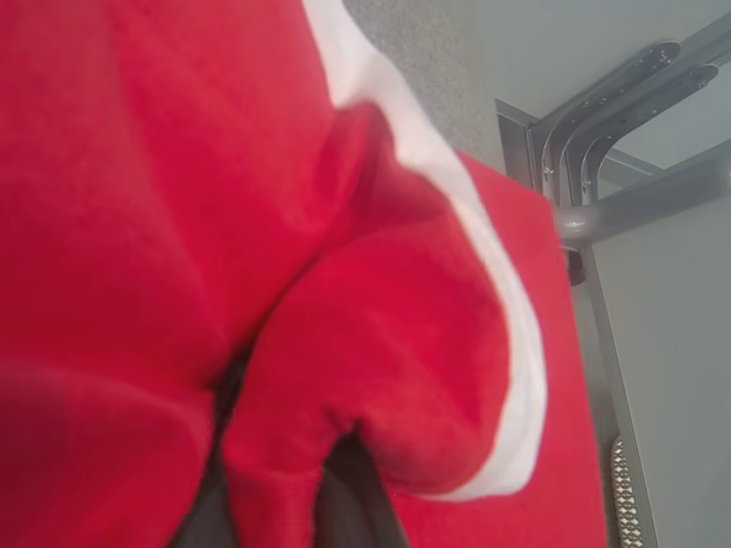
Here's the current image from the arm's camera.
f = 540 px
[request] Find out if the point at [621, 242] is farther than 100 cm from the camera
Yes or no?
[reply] No.
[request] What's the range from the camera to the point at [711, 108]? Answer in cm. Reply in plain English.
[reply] I'd say 69 cm.
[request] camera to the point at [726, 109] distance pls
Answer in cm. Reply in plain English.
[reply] Depth: 69 cm.
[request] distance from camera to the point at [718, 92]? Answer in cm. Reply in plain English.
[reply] It's roughly 68 cm from the lens.
